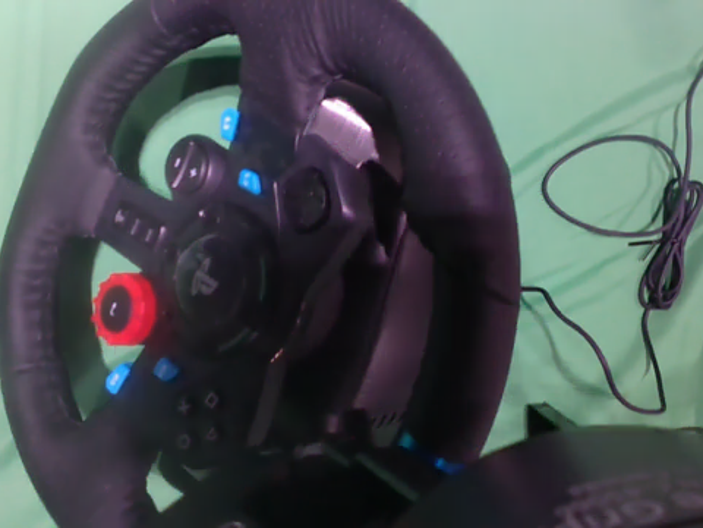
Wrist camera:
Between the spot at pixel column 683, row 57 and the spot at pixel column 251, row 63, the nearer to the camera turns out to be the spot at pixel column 251, row 63.
In this image, the depth of the spot at pixel column 54, row 81 is roughly 40.8 cm.
Measured point to point, the steering wheel at column 224, row 279 and the spot at pixel column 683, row 57 are 42.4 cm apart.
The steering wheel at column 224, row 279 sits 28.7 cm from the camera.
Of the spot at pixel column 245, row 49 and the spot at pixel column 554, row 379, the shallower in depth is the spot at pixel column 245, row 49.
The camera is separated from the spot at pixel column 630, row 392 by 56.2 cm.
The estimated depth of the spot at pixel column 545, row 41 from the camera is 49.1 cm.
